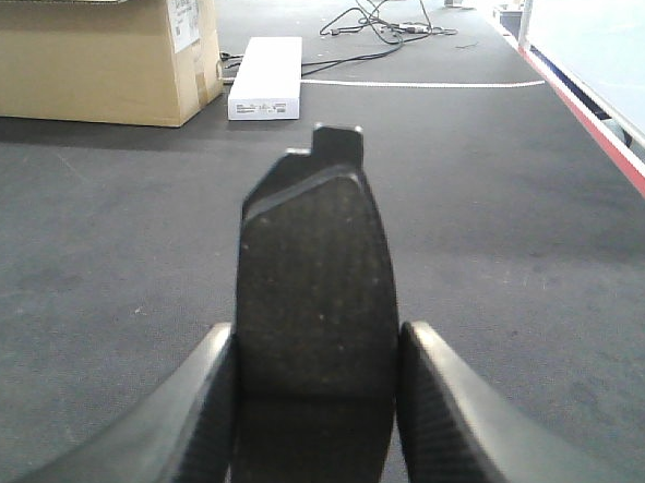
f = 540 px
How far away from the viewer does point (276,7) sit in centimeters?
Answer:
That's 228.5 cm.
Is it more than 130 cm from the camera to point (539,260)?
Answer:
no
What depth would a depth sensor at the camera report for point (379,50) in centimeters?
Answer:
Around 156.6 cm.
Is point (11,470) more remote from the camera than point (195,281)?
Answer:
no
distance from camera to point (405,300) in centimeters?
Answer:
That's 55.9 cm.
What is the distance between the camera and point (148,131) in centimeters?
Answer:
Depth: 99.8 cm.
